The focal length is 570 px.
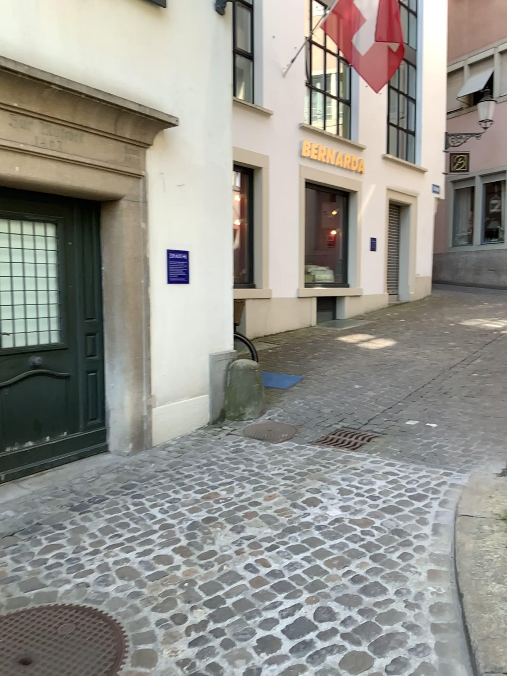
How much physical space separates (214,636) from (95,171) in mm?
3049

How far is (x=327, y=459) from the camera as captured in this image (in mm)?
4082

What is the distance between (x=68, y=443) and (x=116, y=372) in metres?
0.63

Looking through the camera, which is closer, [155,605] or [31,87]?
[155,605]

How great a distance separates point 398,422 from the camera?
4.82m

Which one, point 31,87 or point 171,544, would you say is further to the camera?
point 31,87

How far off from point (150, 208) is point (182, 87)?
112 centimetres

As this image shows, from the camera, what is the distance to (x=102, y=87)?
151 inches

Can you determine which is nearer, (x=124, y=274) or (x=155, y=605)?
(x=155, y=605)

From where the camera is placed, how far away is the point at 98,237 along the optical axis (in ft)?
14.1

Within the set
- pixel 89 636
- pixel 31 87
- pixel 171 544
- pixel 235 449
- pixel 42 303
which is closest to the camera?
pixel 89 636

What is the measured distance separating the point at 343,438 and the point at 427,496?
4.12ft

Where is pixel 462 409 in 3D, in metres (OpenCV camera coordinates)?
(1.83, 0.65, 4.99)

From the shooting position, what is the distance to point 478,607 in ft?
7.15

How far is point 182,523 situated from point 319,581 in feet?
3.06

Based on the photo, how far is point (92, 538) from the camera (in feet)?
9.78

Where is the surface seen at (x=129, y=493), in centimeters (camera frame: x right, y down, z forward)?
(-79, 100, 358)

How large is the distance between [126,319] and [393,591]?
2.75 metres

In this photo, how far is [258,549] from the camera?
2.79 metres

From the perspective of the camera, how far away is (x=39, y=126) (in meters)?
3.54

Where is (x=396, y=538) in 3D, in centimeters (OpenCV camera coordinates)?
(71, 101, 283)

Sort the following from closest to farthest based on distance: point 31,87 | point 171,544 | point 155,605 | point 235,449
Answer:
point 155,605 → point 171,544 → point 31,87 → point 235,449

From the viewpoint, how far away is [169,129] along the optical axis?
4492 millimetres
